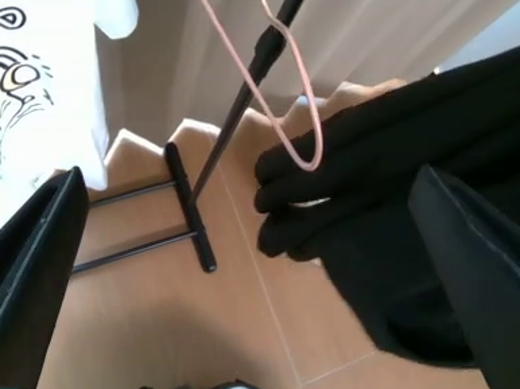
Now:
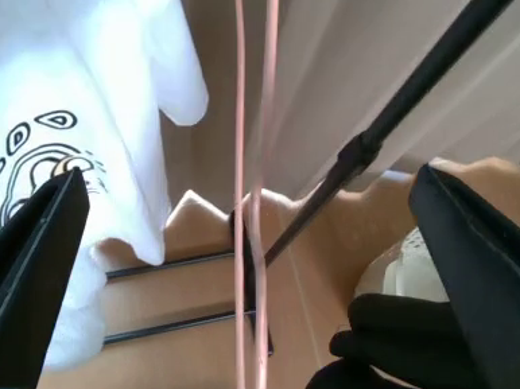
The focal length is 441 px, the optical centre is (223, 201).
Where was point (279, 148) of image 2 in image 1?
[204, 76]
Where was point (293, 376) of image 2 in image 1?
[237, 286]
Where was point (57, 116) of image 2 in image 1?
[8, 13]
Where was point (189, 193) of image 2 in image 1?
[123, 131]
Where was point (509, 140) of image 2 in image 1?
[406, 60]
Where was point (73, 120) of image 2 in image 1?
[22, 19]
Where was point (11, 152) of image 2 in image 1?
out of view
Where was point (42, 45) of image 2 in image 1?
out of view
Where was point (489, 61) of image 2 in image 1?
out of view
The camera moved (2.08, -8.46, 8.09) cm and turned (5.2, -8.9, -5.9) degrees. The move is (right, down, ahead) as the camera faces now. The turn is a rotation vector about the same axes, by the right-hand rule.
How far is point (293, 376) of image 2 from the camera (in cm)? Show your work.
Same point in image 1: (237, 286)
Lens distortion: small
Without the rotation = (237, 286) rotated by (-5.2, 8.9, 5.9) degrees = (296, 335)
Shift in y = 335 - 376 = -41 px
Pixels from centre = 335 - 201 = 134 px
Depth = (focal length × move down - pixels from centre × move ahead) / shift = (441 × (-8.46) - 134 × 8.09) / (-41) = (-3730.86 - 1084.06) / (-41) = -4814.92 / (-41) = 117.4 cm
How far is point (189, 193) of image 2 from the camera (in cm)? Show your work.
Same point in image 1: (123, 131)
Lens distortion: small
Without the rotation = (123, 131) rotated by (-5.2, 8.9, 5.9) degrees = (199, 167)
Shift in y = 167 - 193 = -26 px
Pixels from centre = 167 - 201 = -34 px
Depth = (focal length × move down - pixels from centre × move ahead) / shift = (441 × (-8.46) - (-34) × 8.09) / (-26) = (-3730.86 - (-275.06)) / (-26) = -3455.8 / (-26) = 132.9 cm
